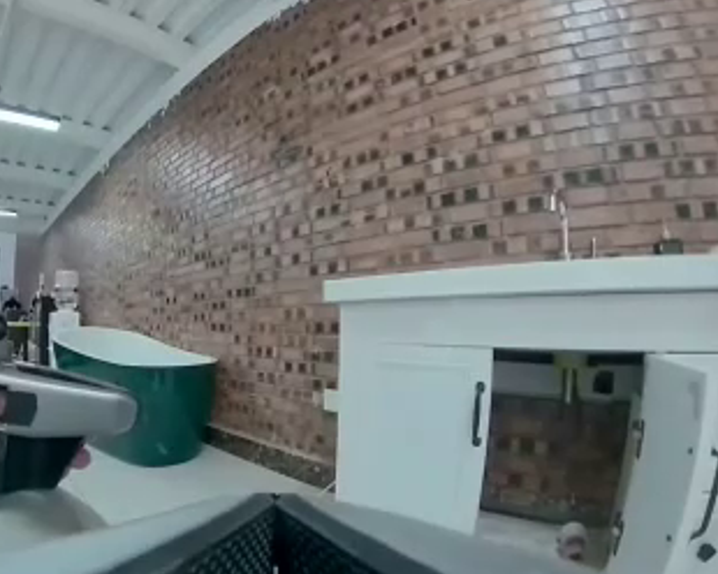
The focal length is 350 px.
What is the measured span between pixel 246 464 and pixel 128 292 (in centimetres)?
170.5

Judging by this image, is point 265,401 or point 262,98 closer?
point 265,401

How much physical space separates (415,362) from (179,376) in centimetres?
122.0

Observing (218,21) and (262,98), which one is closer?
(262,98)

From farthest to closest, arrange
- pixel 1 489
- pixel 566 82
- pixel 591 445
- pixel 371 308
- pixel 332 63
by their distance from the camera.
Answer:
pixel 332 63 → pixel 566 82 → pixel 591 445 → pixel 371 308 → pixel 1 489

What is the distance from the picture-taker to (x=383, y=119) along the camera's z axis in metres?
1.357

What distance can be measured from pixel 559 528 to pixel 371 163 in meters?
1.321

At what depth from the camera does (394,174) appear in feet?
4.309

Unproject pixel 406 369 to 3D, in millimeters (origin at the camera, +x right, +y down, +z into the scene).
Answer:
(102, 171, 734)

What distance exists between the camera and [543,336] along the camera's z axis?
1.986 ft

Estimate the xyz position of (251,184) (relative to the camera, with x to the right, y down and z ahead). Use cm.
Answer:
(-53.2, -53.5, 169.7)

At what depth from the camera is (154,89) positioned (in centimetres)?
255.5

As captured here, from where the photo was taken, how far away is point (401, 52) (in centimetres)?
133.4

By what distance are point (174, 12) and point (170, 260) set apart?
6.049 ft

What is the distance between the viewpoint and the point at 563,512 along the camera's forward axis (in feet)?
2.980

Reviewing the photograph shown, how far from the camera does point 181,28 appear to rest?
2.114 metres

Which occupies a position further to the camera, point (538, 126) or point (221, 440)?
point (221, 440)

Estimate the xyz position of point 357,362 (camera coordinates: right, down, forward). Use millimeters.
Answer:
(0, 172, 795)

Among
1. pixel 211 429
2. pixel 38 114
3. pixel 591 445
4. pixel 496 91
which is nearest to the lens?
pixel 591 445

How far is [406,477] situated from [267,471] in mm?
1056

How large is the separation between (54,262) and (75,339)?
10.894 feet

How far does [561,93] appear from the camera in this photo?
3.414 feet

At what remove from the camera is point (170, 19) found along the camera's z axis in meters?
2.006
